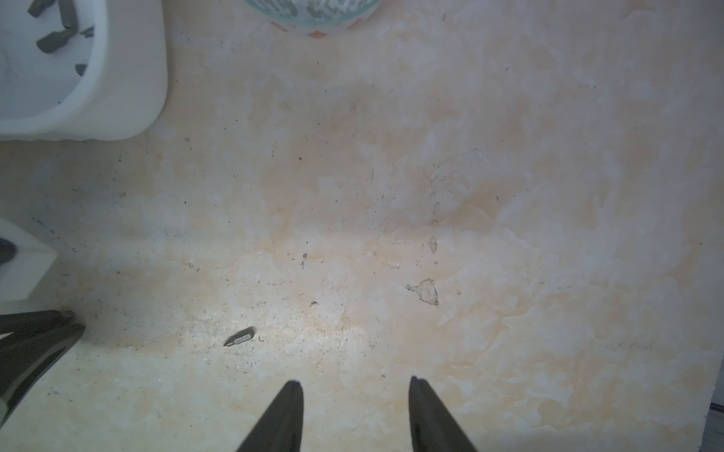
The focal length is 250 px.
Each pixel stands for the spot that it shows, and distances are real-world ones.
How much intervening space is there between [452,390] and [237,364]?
182mm

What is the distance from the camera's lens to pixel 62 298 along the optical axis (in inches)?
7.39

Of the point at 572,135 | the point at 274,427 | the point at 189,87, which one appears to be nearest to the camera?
the point at 274,427

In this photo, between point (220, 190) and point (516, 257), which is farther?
point (516, 257)

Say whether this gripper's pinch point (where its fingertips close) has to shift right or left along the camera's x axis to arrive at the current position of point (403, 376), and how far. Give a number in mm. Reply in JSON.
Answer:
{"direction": "right", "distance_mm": 34}

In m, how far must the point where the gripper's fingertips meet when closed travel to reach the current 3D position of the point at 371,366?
0.128

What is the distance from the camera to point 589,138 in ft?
0.653

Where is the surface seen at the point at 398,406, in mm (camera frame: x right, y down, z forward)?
(35, 137, 219)

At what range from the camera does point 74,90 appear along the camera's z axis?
0.115 m

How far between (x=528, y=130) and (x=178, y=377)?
0.329 metres

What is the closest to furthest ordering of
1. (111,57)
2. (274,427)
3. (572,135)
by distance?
1. (274,427)
2. (111,57)
3. (572,135)

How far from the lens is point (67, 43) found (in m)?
0.165

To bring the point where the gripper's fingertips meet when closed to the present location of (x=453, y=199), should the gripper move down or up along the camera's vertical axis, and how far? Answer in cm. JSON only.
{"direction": "up", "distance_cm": 7.8}

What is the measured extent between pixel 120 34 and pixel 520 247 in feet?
0.919

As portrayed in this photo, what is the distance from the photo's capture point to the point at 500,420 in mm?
227

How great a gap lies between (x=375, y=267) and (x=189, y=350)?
15.8 centimetres

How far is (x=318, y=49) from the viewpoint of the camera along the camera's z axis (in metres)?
0.177

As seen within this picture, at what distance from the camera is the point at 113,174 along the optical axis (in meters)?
0.179

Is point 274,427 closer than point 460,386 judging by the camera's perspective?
Yes

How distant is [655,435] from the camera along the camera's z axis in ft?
0.793

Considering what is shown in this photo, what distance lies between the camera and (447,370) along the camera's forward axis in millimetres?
217

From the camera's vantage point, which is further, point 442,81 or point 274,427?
point 442,81

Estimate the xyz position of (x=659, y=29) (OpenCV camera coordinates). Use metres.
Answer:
(0.227, -0.146, 0.192)

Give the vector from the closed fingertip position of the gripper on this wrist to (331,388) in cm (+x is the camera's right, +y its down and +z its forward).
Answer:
(-2.7, 6.8, 11.8)

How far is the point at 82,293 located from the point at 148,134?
0.122 meters

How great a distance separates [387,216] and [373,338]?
3.70 inches

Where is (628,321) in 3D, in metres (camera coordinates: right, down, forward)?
(0.238, 0.070, 0.223)
